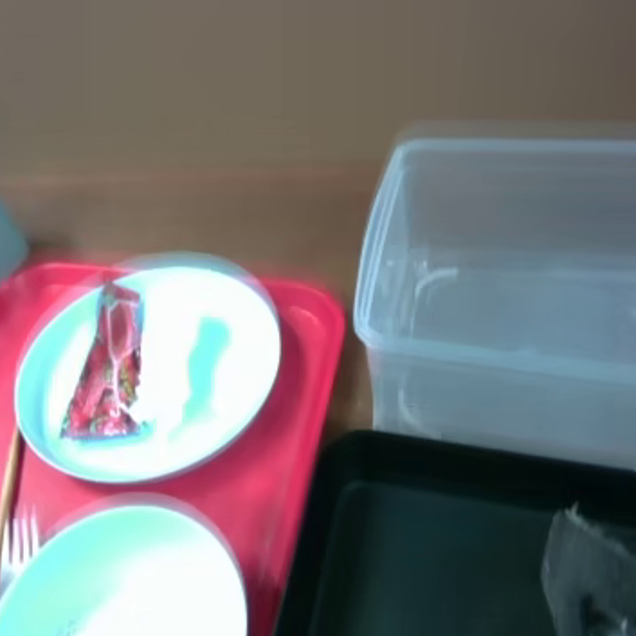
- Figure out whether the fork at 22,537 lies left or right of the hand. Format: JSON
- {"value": "left"}
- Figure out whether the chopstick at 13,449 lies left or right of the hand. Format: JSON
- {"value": "left"}
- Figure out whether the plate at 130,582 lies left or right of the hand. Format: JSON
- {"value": "left"}
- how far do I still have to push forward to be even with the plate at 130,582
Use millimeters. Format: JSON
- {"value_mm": 146}
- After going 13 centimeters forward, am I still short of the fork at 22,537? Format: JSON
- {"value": true}
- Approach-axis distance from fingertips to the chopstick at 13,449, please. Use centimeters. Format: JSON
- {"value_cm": 24.2}
